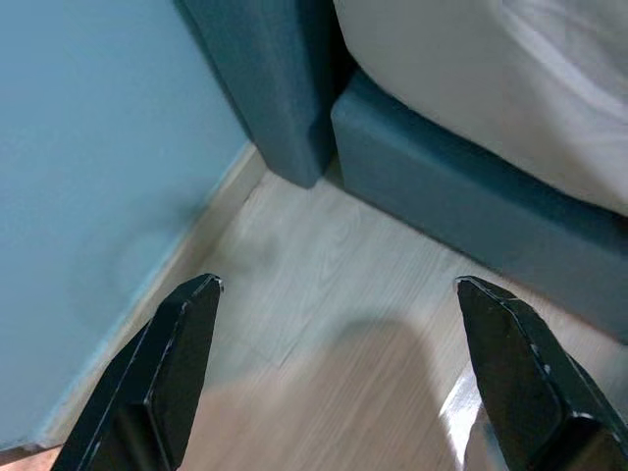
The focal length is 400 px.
How far does the surface at column 237, row 111 lie from the point of view of this shot in mm?
around 537 millimetres
From the viewpoint of this shot, is the surface at column 327, row 362 under 1000 millimetres away? Return a boolean.
true
Give a pixel on a wooden floor, and its distance along the optical axis in mm. Don't guess: give 'none' if it isn't shown.
column 324, row 334, 573 millimetres
